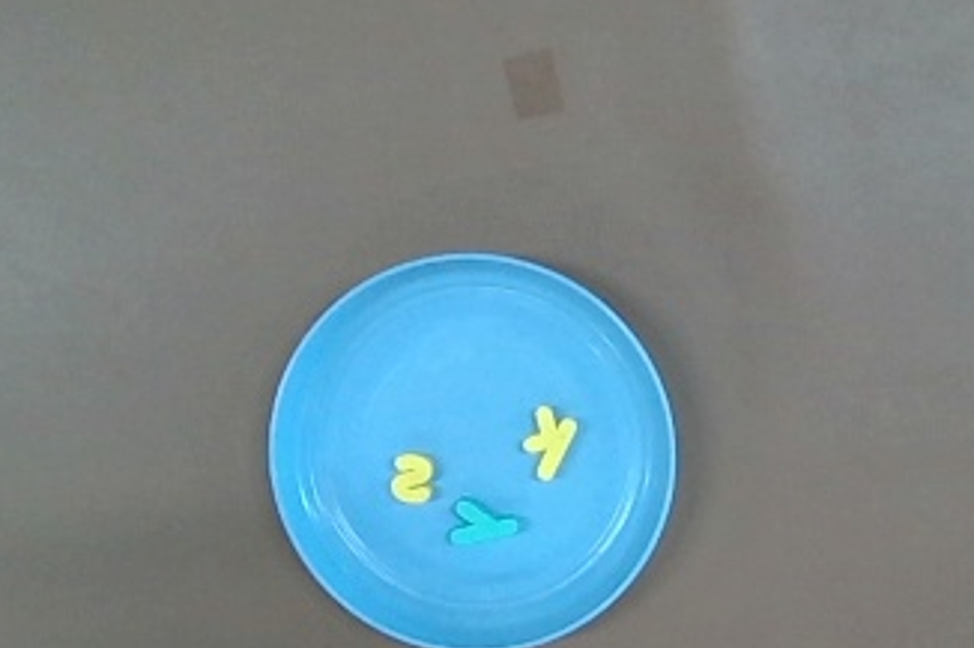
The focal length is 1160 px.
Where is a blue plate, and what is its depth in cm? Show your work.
Position in the image: (473, 425)
Edge pixels: (270, 453), (673, 453)
Size in pixels = 673 - 270 = 403 px
Real size ≈ 19.6 cm
Distance from the camera = focal length · real size / size in pixels = 1160 · 19.6 / 403 = 56.4 cm
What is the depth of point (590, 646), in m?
0.601
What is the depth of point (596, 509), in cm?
58.2
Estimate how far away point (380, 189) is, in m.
0.565
